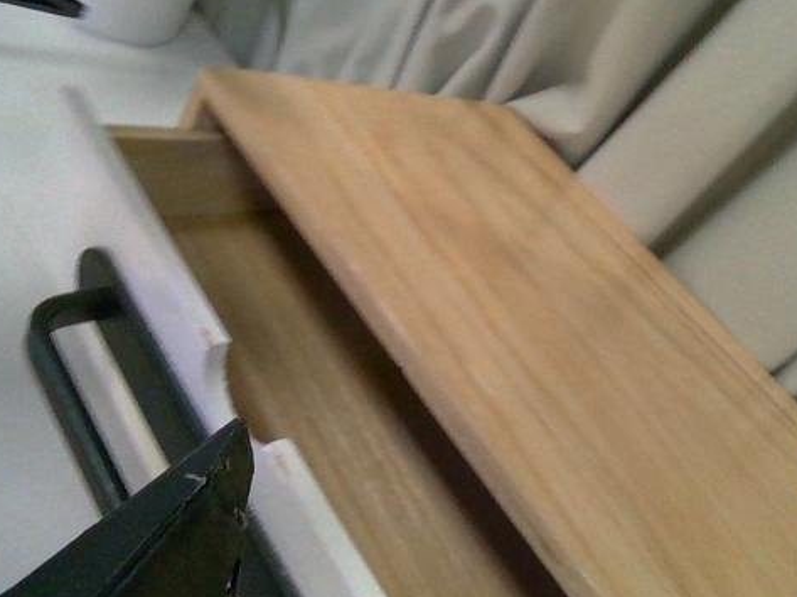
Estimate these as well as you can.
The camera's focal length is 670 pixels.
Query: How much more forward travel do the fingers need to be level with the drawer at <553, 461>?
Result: 11.2 cm more.
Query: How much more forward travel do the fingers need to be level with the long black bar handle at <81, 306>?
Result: 13.4 cm more.
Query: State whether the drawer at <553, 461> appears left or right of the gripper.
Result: That's right.
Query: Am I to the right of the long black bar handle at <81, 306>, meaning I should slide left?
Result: yes
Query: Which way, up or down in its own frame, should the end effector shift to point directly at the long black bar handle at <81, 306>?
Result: It's down in the gripper's frame.
